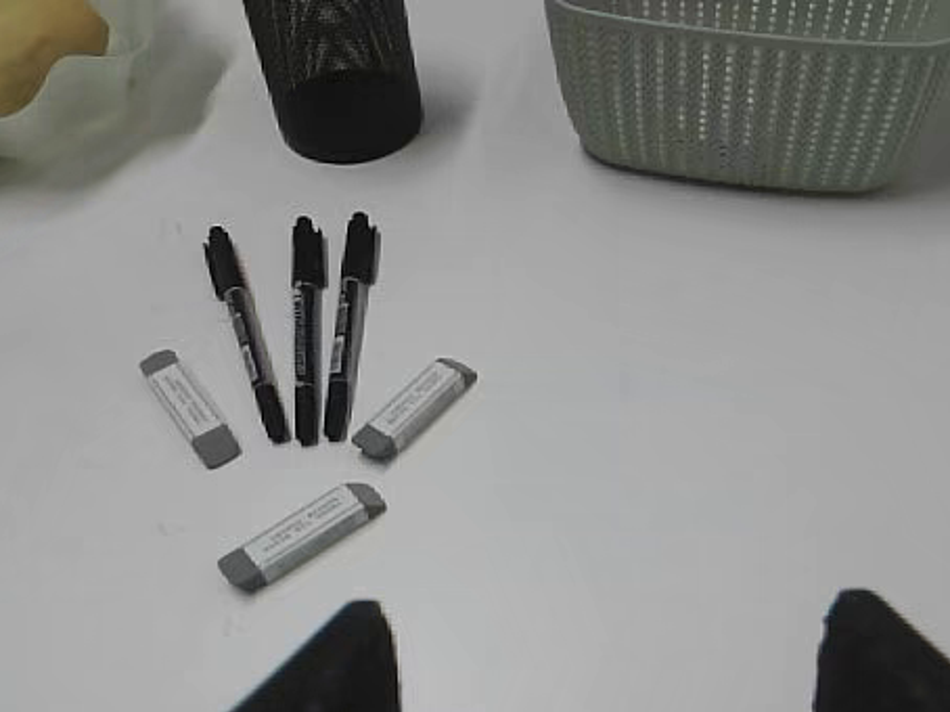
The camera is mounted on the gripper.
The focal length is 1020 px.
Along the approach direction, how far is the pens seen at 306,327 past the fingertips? 13.1 inches or so.
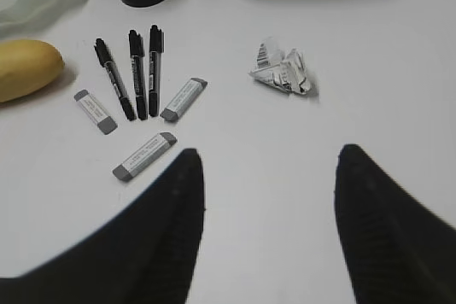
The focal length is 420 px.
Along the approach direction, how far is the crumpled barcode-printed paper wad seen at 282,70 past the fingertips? 12.4 inches or so.
